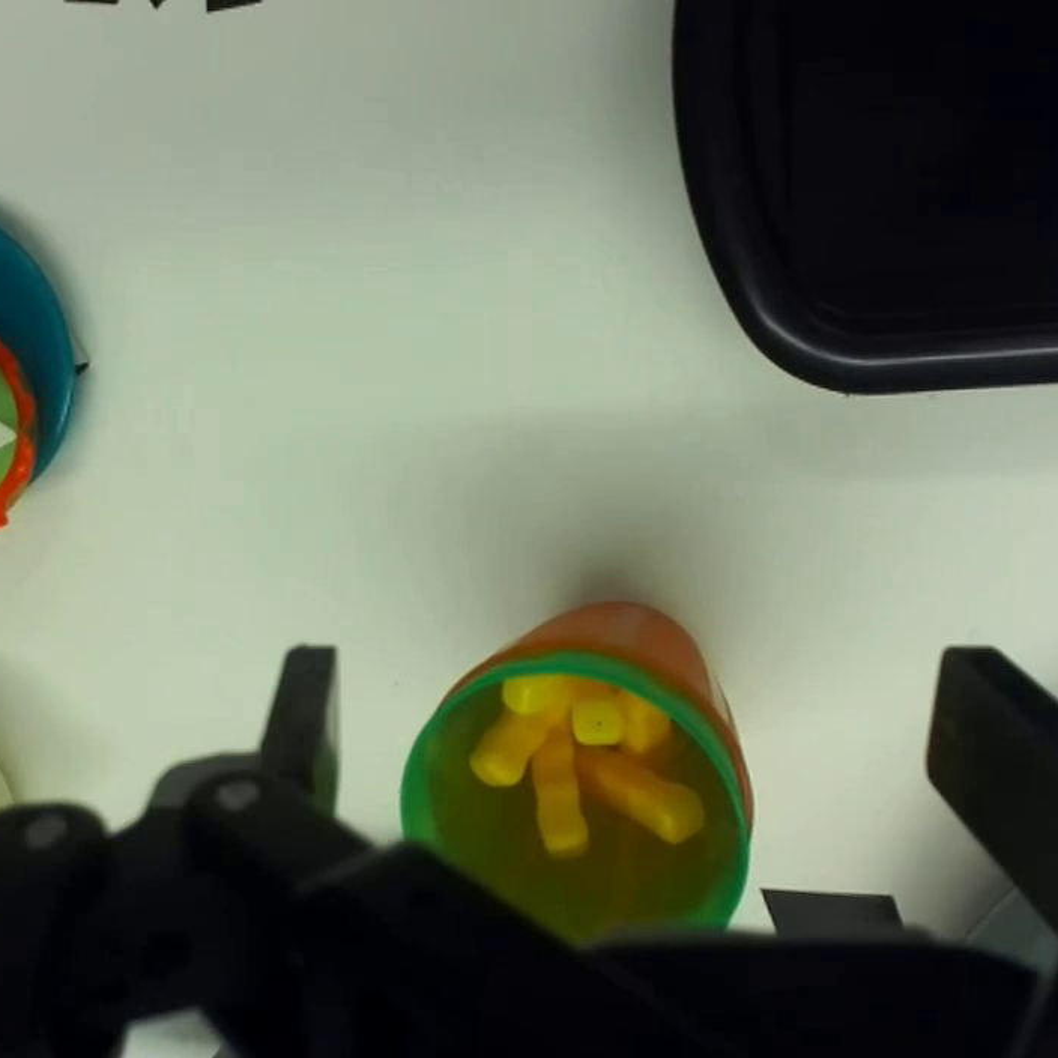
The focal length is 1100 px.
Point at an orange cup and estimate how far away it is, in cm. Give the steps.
Pixel: (642, 881)
Edges: (401, 792), (741, 757)
Size in pixels = sqrt((741 - 401)**2 + (792 - 757)**2) = 342 px
Real size ~ 7.7 cm
Distance = focal length * real size / size in pixels = 1100 * 7.7 / 342 = 24.8 cm
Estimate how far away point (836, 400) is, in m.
0.292
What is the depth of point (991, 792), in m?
0.142
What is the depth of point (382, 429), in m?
0.335
